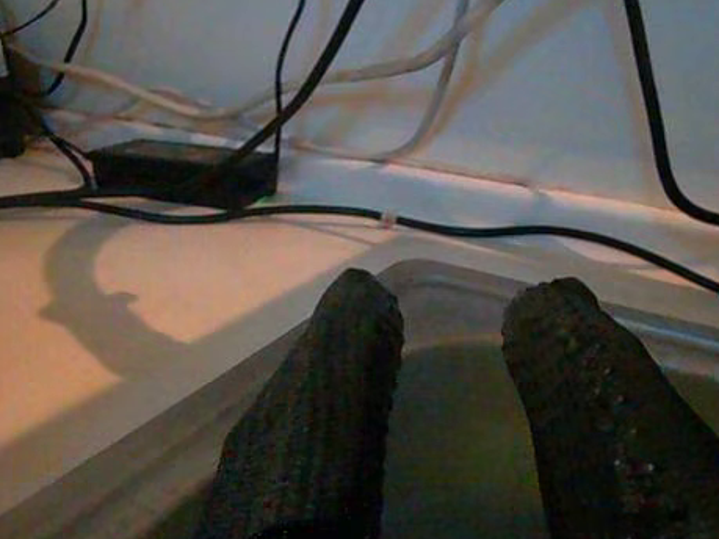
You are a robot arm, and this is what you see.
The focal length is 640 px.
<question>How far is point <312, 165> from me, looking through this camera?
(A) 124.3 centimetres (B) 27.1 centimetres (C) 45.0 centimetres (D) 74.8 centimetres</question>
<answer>(C) 45.0 centimetres</answer>
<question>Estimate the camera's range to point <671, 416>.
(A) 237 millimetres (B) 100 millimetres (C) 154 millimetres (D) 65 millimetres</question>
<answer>(D) 65 millimetres</answer>
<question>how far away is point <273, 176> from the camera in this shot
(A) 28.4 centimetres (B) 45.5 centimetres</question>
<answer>(B) 45.5 centimetres</answer>
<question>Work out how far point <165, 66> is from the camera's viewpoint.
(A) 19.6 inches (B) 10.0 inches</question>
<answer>(A) 19.6 inches</answer>
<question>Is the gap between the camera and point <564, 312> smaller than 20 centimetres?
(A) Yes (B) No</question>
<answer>(A) Yes</answer>
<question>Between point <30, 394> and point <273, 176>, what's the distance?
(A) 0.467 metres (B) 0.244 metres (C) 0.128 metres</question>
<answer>(B) 0.244 metres</answer>
